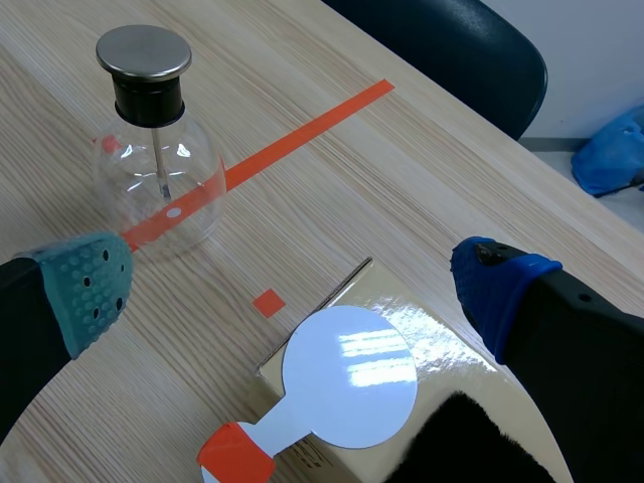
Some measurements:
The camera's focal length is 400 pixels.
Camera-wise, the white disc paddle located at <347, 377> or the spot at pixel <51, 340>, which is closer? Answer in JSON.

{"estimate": "spot at pixel <51, 340>"}

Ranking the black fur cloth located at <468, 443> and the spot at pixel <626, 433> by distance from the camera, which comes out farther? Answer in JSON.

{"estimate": "black fur cloth located at <468, 443>"}

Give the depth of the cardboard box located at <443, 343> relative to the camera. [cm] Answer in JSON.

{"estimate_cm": 21.7}

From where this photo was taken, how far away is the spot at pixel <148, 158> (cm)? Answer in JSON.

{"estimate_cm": 25.2}

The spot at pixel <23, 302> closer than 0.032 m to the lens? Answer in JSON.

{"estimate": false}

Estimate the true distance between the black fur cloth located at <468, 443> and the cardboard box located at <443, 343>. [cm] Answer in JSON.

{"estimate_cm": 5.0}

